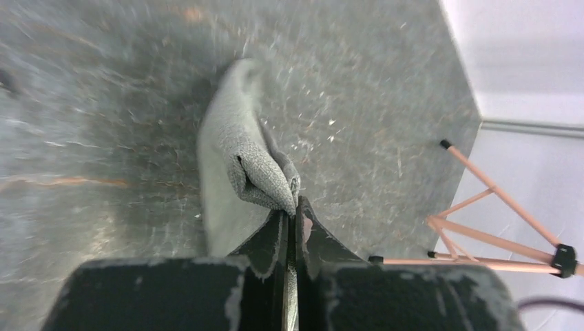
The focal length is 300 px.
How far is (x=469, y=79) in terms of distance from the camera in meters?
0.764

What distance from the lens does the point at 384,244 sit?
2.056 feet

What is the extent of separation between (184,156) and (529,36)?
0.692 metres

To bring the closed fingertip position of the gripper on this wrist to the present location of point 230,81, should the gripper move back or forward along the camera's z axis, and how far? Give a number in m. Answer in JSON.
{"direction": "forward", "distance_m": 0.151}

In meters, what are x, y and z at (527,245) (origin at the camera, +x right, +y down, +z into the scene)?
(0.582, 0.198, 0.741)

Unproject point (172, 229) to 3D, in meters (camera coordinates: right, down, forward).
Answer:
(-0.127, 0.065, 0.304)

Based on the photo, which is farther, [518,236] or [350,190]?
[518,236]

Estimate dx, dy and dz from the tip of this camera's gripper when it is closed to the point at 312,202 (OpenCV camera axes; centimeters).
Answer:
(2.5, 3.4, 29.2)

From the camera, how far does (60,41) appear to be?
216mm

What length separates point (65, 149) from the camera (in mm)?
231

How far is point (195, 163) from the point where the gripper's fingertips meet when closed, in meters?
0.188

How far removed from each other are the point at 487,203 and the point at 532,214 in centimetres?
10.4

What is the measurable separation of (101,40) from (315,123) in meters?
0.257

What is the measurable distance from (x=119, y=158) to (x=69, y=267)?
0.328 ft

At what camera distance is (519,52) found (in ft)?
2.078

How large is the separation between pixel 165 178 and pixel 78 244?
0.088m

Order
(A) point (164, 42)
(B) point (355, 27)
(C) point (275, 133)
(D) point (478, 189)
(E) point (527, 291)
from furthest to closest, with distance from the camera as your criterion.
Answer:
(D) point (478, 189) → (E) point (527, 291) → (B) point (355, 27) → (C) point (275, 133) → (A) point (164, 42)

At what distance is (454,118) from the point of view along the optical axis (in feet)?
2.439

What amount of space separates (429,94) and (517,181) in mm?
415

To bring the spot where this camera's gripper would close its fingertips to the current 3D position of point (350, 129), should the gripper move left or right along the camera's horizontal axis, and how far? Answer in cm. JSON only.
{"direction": "right", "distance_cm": 8.7}

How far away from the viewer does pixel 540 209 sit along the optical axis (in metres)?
0.750

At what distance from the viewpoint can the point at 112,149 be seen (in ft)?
0.829

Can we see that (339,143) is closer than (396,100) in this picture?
Yes

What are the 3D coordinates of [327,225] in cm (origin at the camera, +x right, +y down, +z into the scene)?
(4.9, 9.4, 47.7)

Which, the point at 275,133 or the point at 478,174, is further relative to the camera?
the point at 478,174

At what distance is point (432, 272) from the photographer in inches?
1.28

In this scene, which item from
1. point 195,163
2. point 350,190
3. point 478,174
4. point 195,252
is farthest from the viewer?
point 478,174
